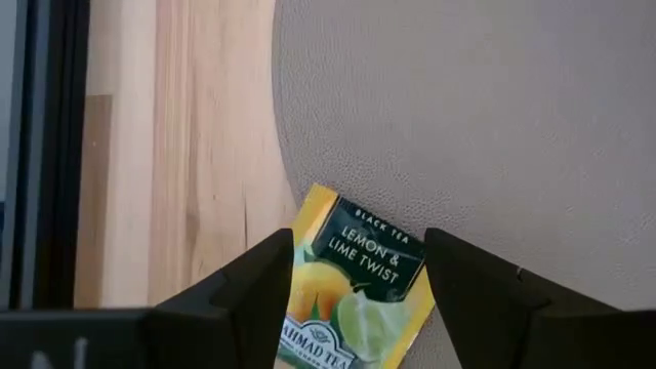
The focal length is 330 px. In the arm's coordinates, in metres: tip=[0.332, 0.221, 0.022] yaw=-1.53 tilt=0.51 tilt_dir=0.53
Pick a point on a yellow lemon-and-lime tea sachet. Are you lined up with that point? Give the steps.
Yellow lemon-and-lime tea sachet: pixel (353, 292)
Spot straight below the gripper: (364, 243)
Offset right in the image ≈ -0.004 m
Offset up in the image ≈ -0.017 m
Image right, in the arm's axes = (cos(yaw), sin(yaw)) = (cos(-1.53), sin(-1.53)) = (0.041, -0.999)
Image up, in the arm's axes = (-sin(yaw), cos(yaw)) = (0.999, 0.041)
Move = offset right × image right + offset up × image up = -0.004 × (0.041, -0.999) + (-0.017) × (0.999, 0.041) = (-0.017, 0.003) m
Goal = tip + move = (0.332, 0.221) + (-0.017, 0.003) = (0.315, 0.224) m
Distance to move = √((-0.017)² + 0.003²) = 0.017 m
Lined up (within 0.02 m)? 0.017 < 0.02, so yes
